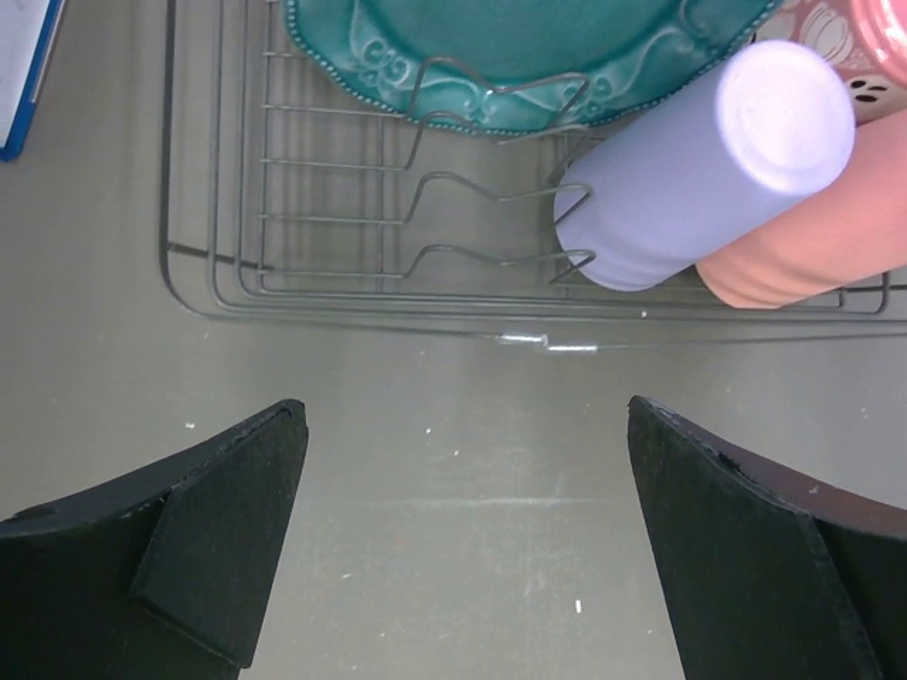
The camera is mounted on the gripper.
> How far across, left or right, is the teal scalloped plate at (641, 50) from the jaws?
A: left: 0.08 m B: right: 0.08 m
B
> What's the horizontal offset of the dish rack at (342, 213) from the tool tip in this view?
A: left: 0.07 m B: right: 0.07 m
A
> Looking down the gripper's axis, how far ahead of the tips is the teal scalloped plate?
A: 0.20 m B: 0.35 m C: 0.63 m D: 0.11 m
A
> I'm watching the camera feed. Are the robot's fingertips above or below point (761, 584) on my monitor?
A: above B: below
A
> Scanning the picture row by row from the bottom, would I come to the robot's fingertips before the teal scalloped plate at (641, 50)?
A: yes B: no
A
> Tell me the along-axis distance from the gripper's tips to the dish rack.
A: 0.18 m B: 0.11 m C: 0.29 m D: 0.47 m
A
